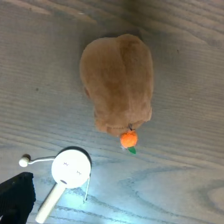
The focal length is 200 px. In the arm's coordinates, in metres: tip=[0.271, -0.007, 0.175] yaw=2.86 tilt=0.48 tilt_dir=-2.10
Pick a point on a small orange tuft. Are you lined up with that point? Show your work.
Small orange tuft: at (128, 139)
Going straight down, the gripper lands at: (109, 137)
Error right in the picture ≈ 0.020 m
Error up in the picture ≈ 0.004 m
Picture right, in the arm's axes = (cos(yaw), sin(yaw)) = (cos(2.86), sin(2.86)) = (-0.961, 0.278)
Picture up, in the arm's axes = (-sin(yaw), cos(yaw)) = (-0.278, -0.961)
Move = error right * picture right + error up * picture up = 0.020 * (-0.961, 0.278) + 0.004 * (-0.278, -0.961) = (-0.020, 0.002) m
New position = tip + move = (0.271, -0.007) + (-0.020, 0.002) = (0.251, -0.005) m
Length of the move = sqrt((-0.020)^2 + 0.002^2) = 0.02010 m
Lined up (within 0.02 m)? 0.02010 >= 0.02, so no
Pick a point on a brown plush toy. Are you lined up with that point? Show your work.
Brown plush toy: at (117, 84)
Going straight down, the gripper lands at: (109, 137)
Error right in the picture ≈ 0.003 m
Error up in the picture ≈ 0.062 m
Picture right, in the arm's axes = (cos(yaw), sin(yaw)) = (cos(2.86), sin(2.86)) = (-0.961, 0.278)
Picture up, in the arm's axes = (-sin(yaw), cos(yaw)) = (-0.278, -0.961)
Move = error right * picture right + error up * picture up = 0.003 * (-0.961, 0.278) + 0.062 * (-0.278, -0.961) = (-0.020, -0.059) m
New position = tip + move = (0.271, -0.007) + (-0.020, -0.059) = (0.251, -0.066) m
Length of the move = sqrt((-0.020)^2 + (-0.059)^2) = 0.062 m
Lined up (within 0.02 m)? 0.062 >= 0.02, so no
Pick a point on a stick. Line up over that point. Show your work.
Stick: at (70, 168)
Going straight down, the gripper lands at: (109, 137)
Error right in the picture ≈ -0.051 m
Error up in the picture ≈ -0.040 m
Picture right, in the arm's axes = (cos(yaw), sin(yaw)) = (cos(2.86), sin(2.86)) = (-0.961, 0.278)
Picture up, in the arm's axes = (-sin(yaw), cos(yaw)) = (-0.278, -0.961)
Move = error right * picture right + error up * picture up = -0.051 * (-0.961, 0.278) + (-0.040) * (-0.278, -0.961) = (0.060, 0.024) m
New position = tip + move = (0.271, -0.007) + (0.060, 0.024) = (0.331, 0.017) m
Length of the move = sqrt(0.060^2 + 0.024^2) = 0.065 m
Lined up to begin with (within 0.02 m)? 0.065 >= 0.02, so no
